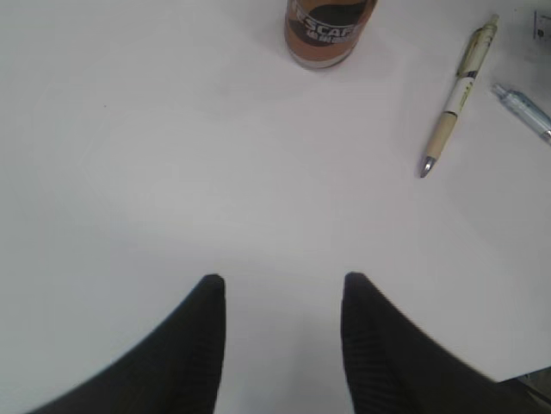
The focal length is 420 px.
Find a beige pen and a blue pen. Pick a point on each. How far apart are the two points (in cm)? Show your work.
Beige pen: pixel (456, 90), depth ≈ 33.8 cm
Blue pen: pixel (527, 115), depth ≈ 34.1 cm
Difference across the image ≈ 6.0 cm
Depth difference = 34.1 - 33.8 = 0.3 cm
Distance = √(difference across the image² + depth difference²) = √(6.0² + 0.3²) = 6.0 cm
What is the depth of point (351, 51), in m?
0.325
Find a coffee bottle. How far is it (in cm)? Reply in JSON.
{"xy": [327, 29], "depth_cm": 27.4}
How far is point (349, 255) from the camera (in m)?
0.318
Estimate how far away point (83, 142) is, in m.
0.317
